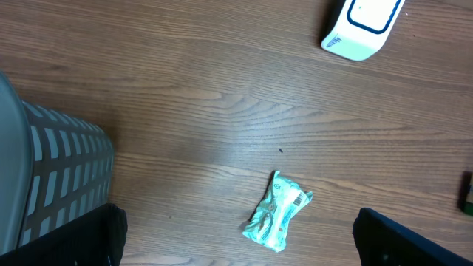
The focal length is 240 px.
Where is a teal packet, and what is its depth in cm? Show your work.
Pixel: (286, 199)
Opposite edges: (261, 244), (295, 182)
Apparent span = √((295 − 261)² + (244 − 182)²) = 71 px
Real span ≈ 11.3 cm
Distance = focal length × real span / apparent span = 240 × 11.3 / 71 = 38.2 cm
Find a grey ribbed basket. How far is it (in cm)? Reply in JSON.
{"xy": [66, 188], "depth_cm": 21.4}
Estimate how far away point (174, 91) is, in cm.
40.1
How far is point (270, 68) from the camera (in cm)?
42.3
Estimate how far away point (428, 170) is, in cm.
46.4
